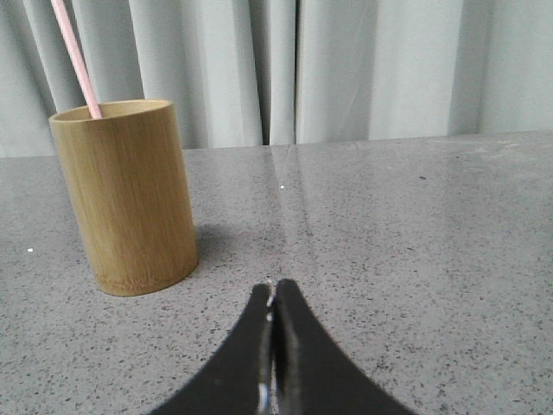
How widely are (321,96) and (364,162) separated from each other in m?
0.148

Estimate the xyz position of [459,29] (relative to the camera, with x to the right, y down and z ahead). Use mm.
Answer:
(254, -229, 587)

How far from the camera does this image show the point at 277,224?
40.3 centimetres

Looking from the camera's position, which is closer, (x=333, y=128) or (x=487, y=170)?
(x=487, y=170)

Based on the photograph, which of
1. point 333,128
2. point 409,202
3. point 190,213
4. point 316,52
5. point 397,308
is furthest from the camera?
point 333,128

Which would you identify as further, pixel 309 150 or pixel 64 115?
pixel 309 150

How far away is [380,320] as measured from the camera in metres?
0.261

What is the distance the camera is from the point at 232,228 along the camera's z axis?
0.403 m

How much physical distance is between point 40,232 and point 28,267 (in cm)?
8.0

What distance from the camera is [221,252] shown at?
357mm

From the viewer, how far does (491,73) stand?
634 mm

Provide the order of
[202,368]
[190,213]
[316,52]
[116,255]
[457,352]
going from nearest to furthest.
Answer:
[202,368] → [457,352] → [116,255] → [190,213] → [316,52]

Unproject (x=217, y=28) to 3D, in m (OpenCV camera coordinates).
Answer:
(-0.084, -0.252, 0.637)

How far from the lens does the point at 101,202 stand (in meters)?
0.279

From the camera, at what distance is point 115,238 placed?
28.9 centimetres

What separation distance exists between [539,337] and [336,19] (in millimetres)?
508

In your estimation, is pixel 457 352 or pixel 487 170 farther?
pixel 487 170

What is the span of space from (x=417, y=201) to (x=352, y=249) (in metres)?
0.120

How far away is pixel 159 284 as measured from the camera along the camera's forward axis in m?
0.309

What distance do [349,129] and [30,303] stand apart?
0.514 metres

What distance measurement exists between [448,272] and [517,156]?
312mm

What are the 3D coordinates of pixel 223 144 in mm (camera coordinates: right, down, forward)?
(-84, -88, 709)

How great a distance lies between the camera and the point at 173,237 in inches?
12.11
